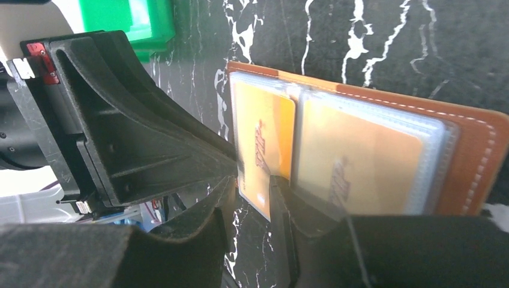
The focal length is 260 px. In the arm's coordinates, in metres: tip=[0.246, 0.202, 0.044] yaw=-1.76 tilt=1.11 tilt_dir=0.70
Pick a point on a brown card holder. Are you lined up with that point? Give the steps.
Brown card holder: pixel (479, 152)
Where the gripper would land if lowered straight down: (268, 170)
Offset right in the image ≈ 0.096 m
Offset up in the image ≈ 0.035 m
Image right, in the arm's axes = (cos(yaw), sin(yaw)) = (cos(-1.76), sin(-1.76)) = (-0.188, -0.982)
Image up, in the arm's axes = (-sin(yaw), cos(yaw)) = (0.982, -0.188)
Move = offset right × image right + offset up × image up = 0.096 × (-0.188, -0.982) + 0.035 × (0.982, -0.188) = (0.016, -0.101) m
Target = tip + move = (0.246, 0.202) + (0.016, -0.101) = (0.262, 0.101) m
Distance to move = √(0.016² + (-0.101)²) = 0.102 m
Lined up (within 0.02 m)? 0.102 ≥ 0.02, so no
